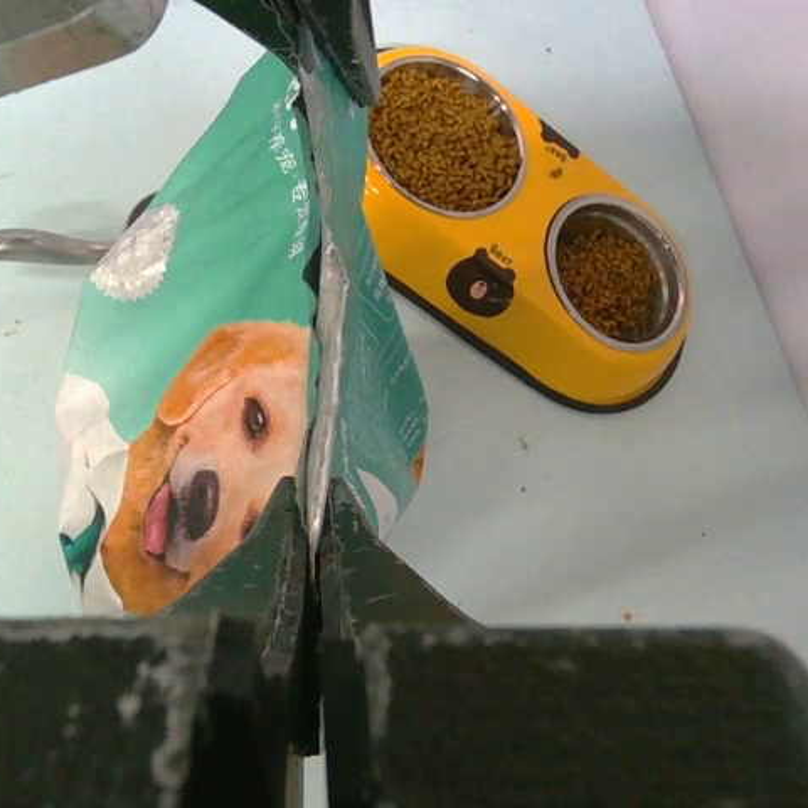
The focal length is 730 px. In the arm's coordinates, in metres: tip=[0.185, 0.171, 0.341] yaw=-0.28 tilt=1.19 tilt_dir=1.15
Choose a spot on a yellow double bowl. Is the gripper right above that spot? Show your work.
Yellow double bowl: at (515, 337)
Where the gripper would land: (140, 575)
Gap right in the picture ~ 0.264 m
Gap up in the picture ~ 0.181 m
Picture right, in the arm's axes = (cos(yaw), sin(yaw)) = (cos(-0.28), sin(-0.28)) = (0.961, -0.276)
Picture up, in the arm's axes = (-sin(yaw), cos(yaw)) = (0.276, 0.961)
Move = gap right * picture right + gap up * picture up = 0.264 * (0.961, -0.276) + 0.181 * (0.276, 0.961) = (0.304, 0.101) m
New position = tip + move = (0.185, 0.171) + (0.304, 0.101) = (0.489, 0.272) m
Length of the move = sqrt(0.304**2 + 0.101**2) = 0.320 m
Lined up (within 0.02 m)? 0.320 >= 0.02, so no
